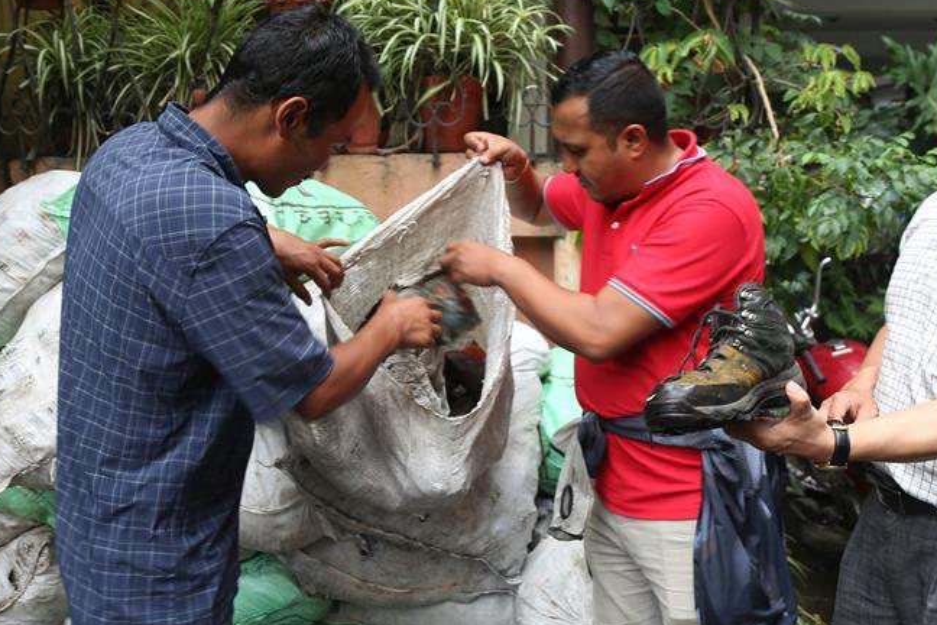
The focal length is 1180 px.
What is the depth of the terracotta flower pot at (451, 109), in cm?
421.9
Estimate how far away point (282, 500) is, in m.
3.018
